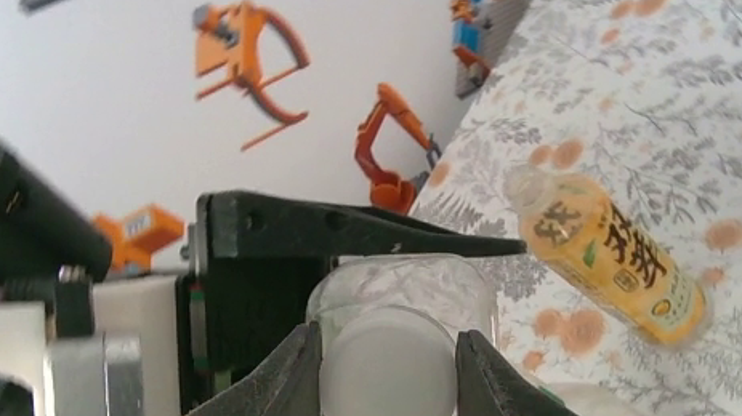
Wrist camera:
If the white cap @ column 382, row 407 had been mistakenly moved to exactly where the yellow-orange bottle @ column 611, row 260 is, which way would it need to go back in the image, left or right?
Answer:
Left
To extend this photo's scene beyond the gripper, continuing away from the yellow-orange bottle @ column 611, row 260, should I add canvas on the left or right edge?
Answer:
Left
